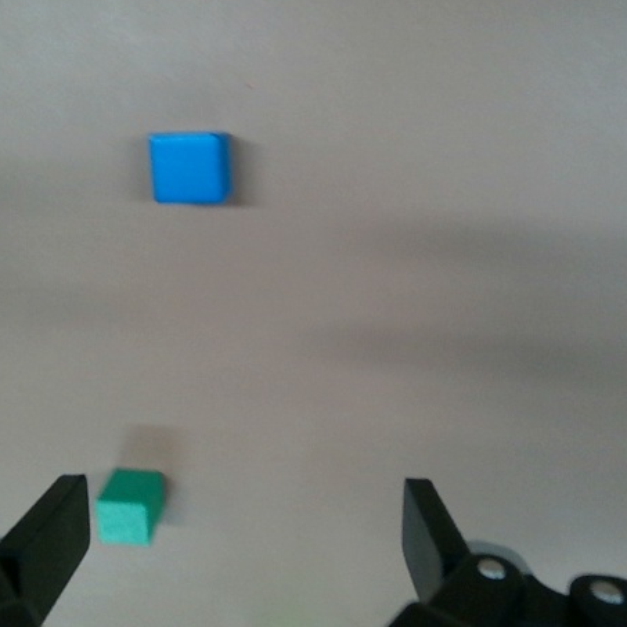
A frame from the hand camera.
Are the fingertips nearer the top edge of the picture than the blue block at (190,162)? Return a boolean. false
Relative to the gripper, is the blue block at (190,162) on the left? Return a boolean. true
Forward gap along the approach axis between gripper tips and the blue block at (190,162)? 9.4in
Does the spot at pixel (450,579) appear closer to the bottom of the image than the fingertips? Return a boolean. true
